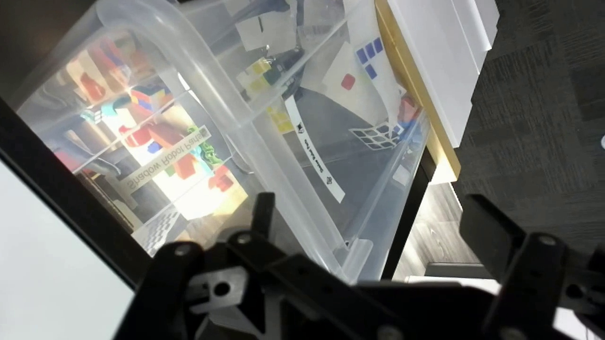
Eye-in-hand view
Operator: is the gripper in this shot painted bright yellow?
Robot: No, the gripper is black.
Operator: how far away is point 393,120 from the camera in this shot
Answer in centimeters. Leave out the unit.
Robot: 39.0
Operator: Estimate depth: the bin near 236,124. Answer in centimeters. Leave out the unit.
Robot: 17.3
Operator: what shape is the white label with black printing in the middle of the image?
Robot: a long, thin strip
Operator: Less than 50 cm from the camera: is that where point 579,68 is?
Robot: No.
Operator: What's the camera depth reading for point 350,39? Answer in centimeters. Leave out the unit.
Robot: 35.7
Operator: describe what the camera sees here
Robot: A tilted wrist-camera view over clear plastic bins holding colorful blocks, paper pieces and printed labels, with black gripper parts at the bottom and dark carpet on the right.
